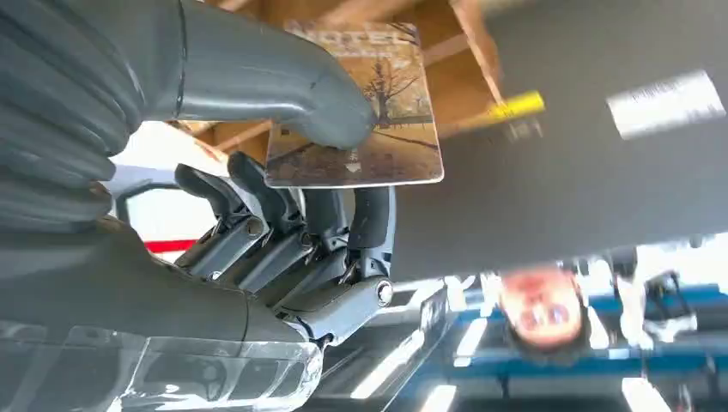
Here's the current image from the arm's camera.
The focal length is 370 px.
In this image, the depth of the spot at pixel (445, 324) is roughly 553.0 centimeters.
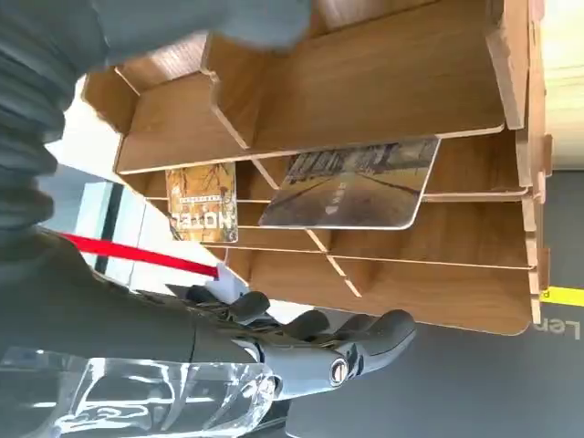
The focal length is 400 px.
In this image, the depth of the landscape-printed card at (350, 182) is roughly 12.8 centimeters.
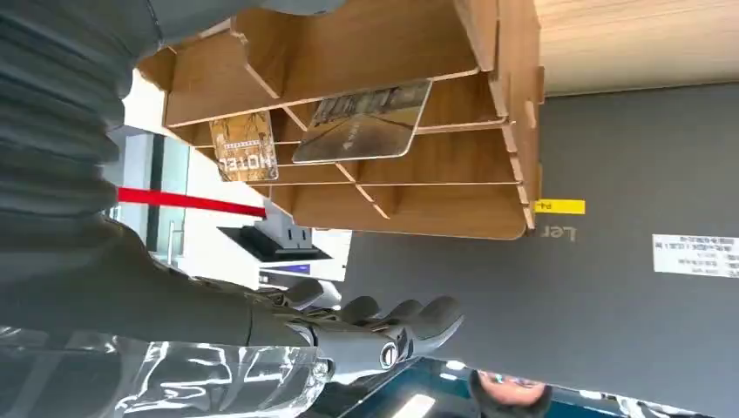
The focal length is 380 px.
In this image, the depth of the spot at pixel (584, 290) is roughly 30.0 centimeters.
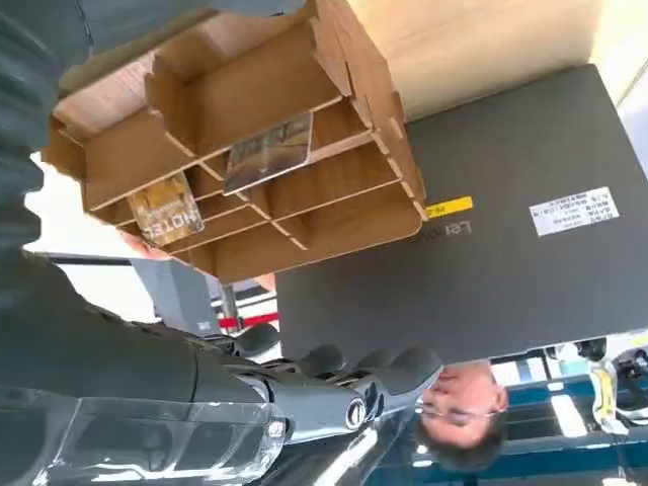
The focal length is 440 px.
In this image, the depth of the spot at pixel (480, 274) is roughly 39.4 centimeters.
